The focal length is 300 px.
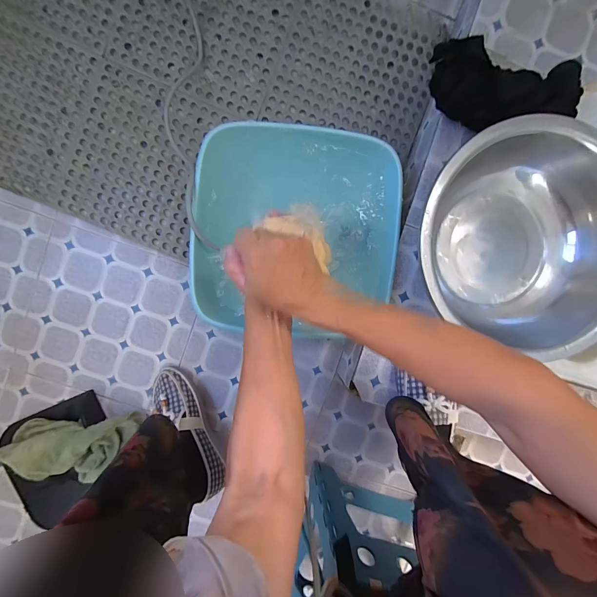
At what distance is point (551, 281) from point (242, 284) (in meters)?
0.499

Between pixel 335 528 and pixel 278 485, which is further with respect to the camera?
pixel 335 528

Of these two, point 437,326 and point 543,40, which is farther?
point 543,40

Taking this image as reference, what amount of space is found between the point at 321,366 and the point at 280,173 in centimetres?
37.1

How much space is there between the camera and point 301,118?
1.874 ft

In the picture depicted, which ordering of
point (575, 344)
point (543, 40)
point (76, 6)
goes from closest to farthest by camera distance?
point (575, 344) → point (543, 40) → point (76, 6)

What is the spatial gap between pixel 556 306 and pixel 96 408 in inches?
32.76

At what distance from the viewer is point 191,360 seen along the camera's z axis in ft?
1.965

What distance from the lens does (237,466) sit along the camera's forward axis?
0.929ft

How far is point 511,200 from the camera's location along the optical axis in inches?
20.13

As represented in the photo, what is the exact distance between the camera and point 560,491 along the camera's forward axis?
205mm

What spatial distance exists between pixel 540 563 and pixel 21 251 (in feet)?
2.632

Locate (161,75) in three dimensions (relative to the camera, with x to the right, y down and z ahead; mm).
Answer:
(-253, -412, 554)

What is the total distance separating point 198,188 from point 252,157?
10.1 cm

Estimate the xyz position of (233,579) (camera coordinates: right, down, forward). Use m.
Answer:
(-0.042, 0.180, 0.193)

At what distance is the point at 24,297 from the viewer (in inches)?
22.78

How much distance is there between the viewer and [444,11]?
0.584 meters

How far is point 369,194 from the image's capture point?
0.492 m

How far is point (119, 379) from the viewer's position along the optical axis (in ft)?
1.955

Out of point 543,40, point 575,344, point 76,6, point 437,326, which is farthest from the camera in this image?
point 76,6

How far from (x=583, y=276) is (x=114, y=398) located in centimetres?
84.8

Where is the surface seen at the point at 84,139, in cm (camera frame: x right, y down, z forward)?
(-39.8, -29.5, 55.8)

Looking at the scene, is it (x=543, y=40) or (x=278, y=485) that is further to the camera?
(x=543, y=40)
